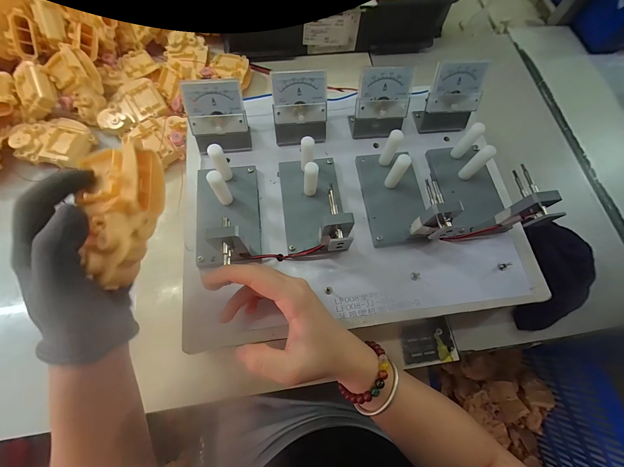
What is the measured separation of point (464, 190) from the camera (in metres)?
0.327

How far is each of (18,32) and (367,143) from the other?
523mm

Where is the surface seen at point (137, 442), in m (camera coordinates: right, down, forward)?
(-0.151, 0.181, 0.231)

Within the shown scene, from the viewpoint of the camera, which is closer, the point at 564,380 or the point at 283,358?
the point at 283,358

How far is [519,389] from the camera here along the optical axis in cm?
83.7

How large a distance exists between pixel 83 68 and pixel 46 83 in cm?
5.5

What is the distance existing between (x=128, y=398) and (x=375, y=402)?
219mm

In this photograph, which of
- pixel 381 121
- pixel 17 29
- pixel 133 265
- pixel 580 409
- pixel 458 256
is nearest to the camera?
pixel 133 265

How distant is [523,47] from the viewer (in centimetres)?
54.6

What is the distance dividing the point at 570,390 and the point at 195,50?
1256mm

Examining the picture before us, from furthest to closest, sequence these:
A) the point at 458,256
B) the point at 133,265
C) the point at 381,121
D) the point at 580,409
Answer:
the point at 580,409 > the point at 381,121 > the point at 458,256 > the point at 133,265

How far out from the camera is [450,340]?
1.125ft

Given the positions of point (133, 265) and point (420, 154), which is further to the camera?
point (420, 154)

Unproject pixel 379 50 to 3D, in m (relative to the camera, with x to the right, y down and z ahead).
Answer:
(0.128, -0.344, 0.501)

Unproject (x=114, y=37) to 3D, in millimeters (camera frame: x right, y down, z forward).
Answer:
(-324, -322, 438)

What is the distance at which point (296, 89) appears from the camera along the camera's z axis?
12.08 inches

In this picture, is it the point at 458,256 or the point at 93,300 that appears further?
the point at 458,256

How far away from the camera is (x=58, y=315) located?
0.171 meters

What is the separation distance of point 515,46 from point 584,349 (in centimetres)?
77.3

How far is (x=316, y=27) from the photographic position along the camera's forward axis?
45.7 centimetres

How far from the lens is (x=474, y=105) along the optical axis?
0.335 metres

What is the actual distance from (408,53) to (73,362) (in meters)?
0.656

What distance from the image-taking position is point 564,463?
81.0 centimetres
